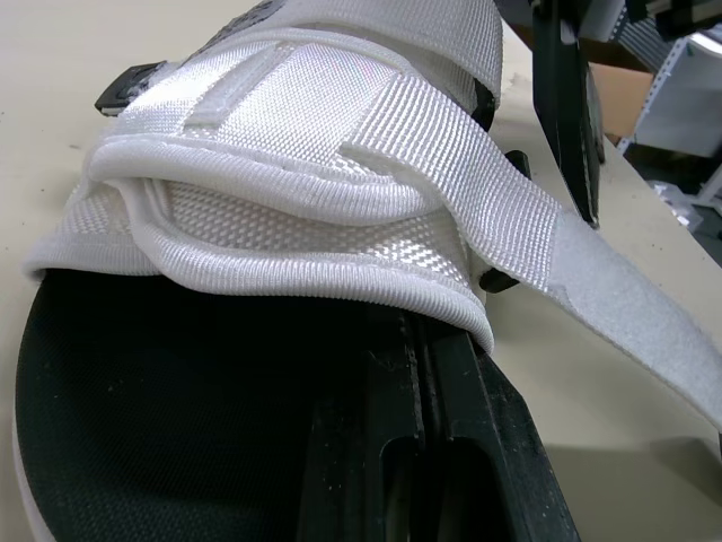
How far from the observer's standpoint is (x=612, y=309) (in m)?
0.089

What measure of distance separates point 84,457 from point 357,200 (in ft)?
0.215

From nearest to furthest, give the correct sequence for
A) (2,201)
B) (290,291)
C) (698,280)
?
(290,291) < (2,201) < (698,280)

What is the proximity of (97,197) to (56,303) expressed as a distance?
27 millimetres

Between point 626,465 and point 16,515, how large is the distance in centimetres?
12.9

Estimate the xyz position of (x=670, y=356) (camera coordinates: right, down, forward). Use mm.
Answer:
(65, 18, 93)

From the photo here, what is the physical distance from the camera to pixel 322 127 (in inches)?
2.85

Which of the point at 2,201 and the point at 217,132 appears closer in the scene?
the point at 217,132

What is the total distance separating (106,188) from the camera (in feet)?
0.269

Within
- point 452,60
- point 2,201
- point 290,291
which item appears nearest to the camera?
point 290,291

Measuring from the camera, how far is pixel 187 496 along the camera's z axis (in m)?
0.076

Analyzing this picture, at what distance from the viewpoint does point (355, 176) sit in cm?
6.6

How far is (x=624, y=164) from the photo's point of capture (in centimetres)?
24.2

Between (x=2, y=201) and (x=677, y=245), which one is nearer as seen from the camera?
(x=2, y=201)

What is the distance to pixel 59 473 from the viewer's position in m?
0.074

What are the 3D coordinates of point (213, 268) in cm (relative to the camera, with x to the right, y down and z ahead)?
(-2.3, -0.1, 6.8)

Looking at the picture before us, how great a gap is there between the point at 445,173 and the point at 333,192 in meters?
0.023

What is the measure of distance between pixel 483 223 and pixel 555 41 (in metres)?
0.102

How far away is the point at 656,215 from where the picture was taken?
206 mm

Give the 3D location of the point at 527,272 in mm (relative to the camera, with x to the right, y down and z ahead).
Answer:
(29, 0, 77)

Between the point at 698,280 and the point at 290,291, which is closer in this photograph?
the point at 290,291

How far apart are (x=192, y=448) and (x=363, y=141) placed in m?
0.062

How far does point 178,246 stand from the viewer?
7.0cm
